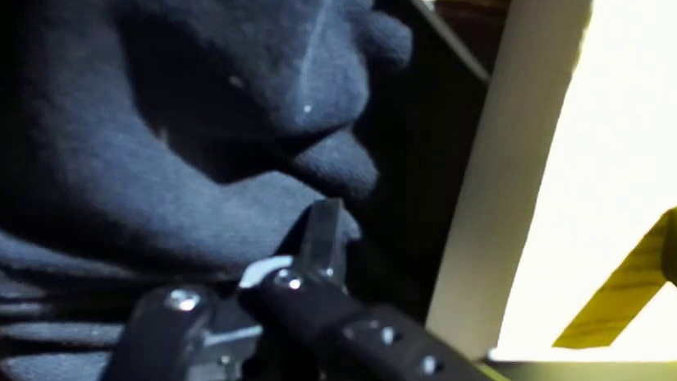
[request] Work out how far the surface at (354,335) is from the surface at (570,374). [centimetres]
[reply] 3.4 cm.
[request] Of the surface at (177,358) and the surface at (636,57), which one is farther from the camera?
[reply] The surface at (636,57).
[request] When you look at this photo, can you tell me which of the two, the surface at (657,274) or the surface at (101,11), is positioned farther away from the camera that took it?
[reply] The surface at (657,274).
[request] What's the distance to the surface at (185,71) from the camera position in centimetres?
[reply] 12.3 cm.
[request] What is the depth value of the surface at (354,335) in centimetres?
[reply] 9.2 cm.
